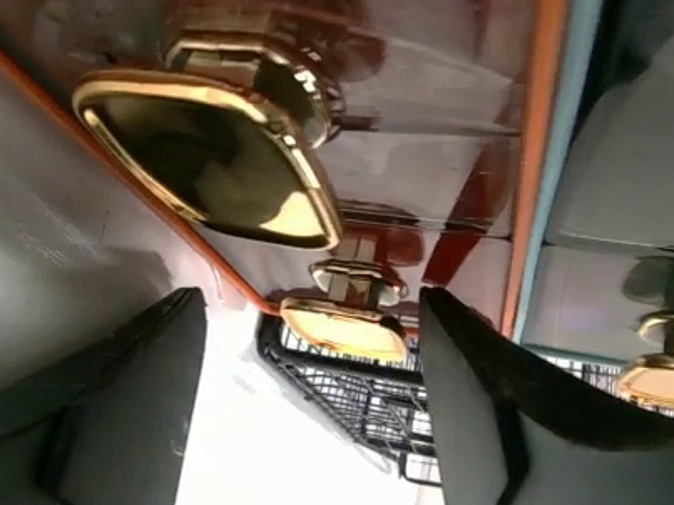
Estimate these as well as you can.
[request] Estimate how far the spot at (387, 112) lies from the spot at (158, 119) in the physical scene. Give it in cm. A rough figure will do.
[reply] Around 3 cm.
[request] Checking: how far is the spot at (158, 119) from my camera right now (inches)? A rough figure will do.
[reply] Approximately 3 in.
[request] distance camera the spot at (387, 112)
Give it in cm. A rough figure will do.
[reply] Maybe 8 cm.
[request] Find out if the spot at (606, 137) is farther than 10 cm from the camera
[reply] No.
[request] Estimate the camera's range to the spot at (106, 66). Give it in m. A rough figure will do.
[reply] 0.08 m or so.
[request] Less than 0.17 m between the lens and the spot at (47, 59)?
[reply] Yes.
